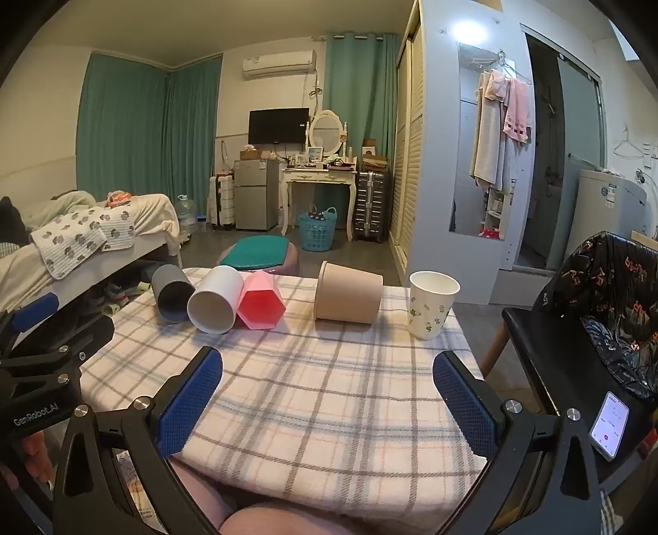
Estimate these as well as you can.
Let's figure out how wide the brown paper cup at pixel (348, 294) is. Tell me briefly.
Maybe 87 mm.

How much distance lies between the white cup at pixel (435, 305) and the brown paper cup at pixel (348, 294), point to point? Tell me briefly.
Close to 116 mm.

